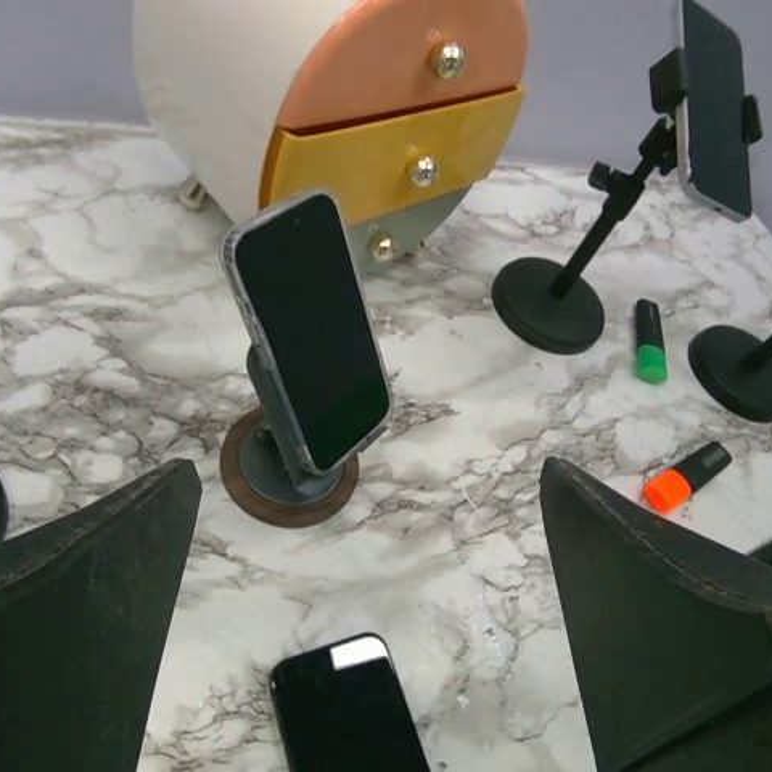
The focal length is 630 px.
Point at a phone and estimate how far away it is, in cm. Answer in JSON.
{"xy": [336, 695], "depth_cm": 34.9}
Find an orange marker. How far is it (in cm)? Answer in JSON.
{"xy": [673, 489], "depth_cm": 49.8}
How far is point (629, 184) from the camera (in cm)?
48.3
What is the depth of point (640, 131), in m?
0.77
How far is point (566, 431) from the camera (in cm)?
52.3
